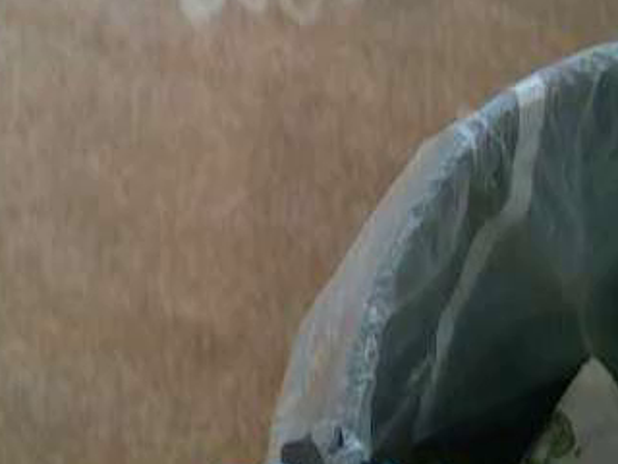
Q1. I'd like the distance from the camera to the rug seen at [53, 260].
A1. Approximately 502 mm.

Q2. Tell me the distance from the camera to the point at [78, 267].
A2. That's 502 mm.

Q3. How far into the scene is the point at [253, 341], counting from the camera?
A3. Maybe 504 mm.

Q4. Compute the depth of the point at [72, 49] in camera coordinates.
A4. I'd estimate 570 mm.

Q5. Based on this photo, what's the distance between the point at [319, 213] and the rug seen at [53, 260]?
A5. They're about 224 mm apart.

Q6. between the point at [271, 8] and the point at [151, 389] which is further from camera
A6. My answer is the point at [271, 8].

